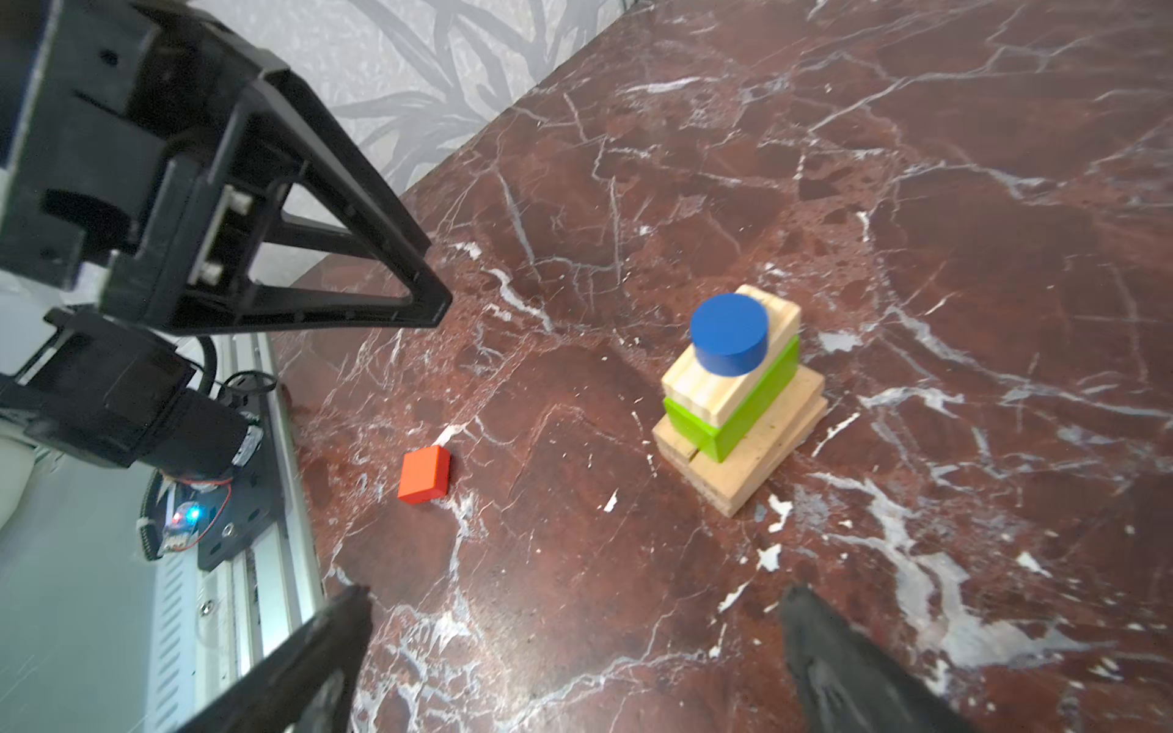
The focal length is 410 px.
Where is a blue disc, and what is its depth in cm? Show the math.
Location: (730, 319)
Edges: (729, 294), (729, 375)
Size in pixels = 375 - 294 = 81 px
True size ~ 3.3 cm
Depth = focal length * true size / size in pixels = 410 * 3.3 / 81 = 16.7 cm
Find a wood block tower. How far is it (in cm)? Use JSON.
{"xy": [743, 398], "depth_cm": 17.9}
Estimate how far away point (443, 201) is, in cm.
51.8
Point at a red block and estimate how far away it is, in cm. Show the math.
Location: (425, 464)
Edges: (402, 472), (448, 476)
Size in pixels = sqrt((448 - 402)**2 + (476 - 472)**2) = 46 px
True size ~ 3.3 cm
Depth = focal length * true size / size in pixels = 410 * 3.3 / 46 = 29.4 cm
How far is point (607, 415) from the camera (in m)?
0.27
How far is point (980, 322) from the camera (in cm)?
21.8
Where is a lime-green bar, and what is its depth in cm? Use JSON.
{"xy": [715, 441], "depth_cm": 18.2}
